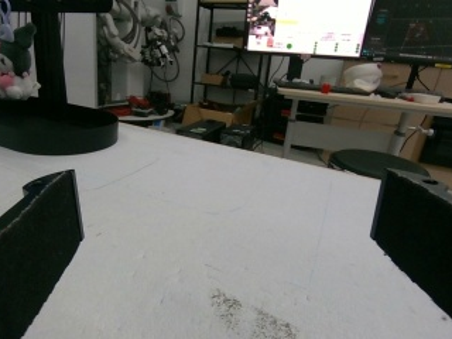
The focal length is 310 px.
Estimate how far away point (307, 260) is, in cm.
21.8
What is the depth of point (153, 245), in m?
0.22
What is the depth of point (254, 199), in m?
0.30
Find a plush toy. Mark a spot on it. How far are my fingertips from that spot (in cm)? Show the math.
Where the fingertips would meet: at (217, 186), depth ≈ 11.2 cm
Plush toy: at (9, 55), depth ≈ 48.9 cm
Forward = object depth - fingertip depth = 48.9 - 11.2 = 37.7 cm
Right of the fingertips ≈ -30.4 cm
Down from the fingertips ≈ -18.8 cm
Distance = √(forward² + right² + down²) = √(37.7² + (-30.4)² + (-18.8)²) = 52.0 cm
